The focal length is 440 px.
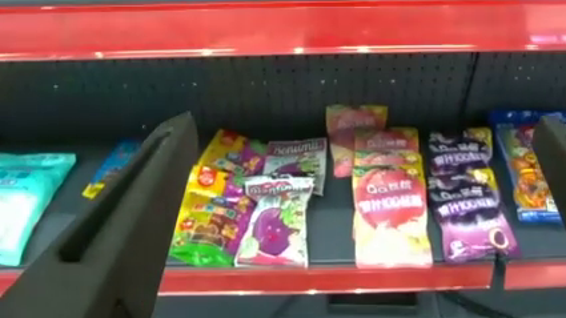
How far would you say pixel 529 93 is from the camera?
0.735 meters

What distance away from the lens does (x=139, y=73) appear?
75.6 cm

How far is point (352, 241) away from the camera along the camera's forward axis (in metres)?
0.649

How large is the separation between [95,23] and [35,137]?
1.916 ft

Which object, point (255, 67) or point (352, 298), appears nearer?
point (255, 67)

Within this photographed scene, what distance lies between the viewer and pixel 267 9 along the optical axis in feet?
1.085

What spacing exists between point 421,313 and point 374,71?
55.0 centimetres

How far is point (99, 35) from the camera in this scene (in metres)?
0.354

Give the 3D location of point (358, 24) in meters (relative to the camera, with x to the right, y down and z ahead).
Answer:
(0.058, -0.101, 0.327)

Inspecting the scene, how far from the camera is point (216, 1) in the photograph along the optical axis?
1.100ft

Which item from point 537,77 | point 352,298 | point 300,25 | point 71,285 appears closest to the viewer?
point 71,285

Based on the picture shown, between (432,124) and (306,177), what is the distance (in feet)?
0.894

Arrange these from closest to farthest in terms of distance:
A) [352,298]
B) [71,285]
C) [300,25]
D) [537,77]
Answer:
[71,285] < [300,25] < [537,77] < [352,298]

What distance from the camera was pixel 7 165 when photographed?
0.795m

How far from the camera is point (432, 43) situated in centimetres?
32.7

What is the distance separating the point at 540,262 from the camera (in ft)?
1.965

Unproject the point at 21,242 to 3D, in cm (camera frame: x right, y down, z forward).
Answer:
(-38.3, 12.4, 70.7)

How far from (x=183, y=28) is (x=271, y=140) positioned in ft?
1.572

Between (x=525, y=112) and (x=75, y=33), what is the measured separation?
2.315 ft

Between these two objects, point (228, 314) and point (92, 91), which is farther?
point (228, 314)

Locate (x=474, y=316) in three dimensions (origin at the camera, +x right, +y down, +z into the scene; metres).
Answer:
(0.419, 0.344, 0.926)

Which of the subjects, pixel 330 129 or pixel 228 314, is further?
pixel 228 314

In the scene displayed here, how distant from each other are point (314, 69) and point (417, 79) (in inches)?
6.90
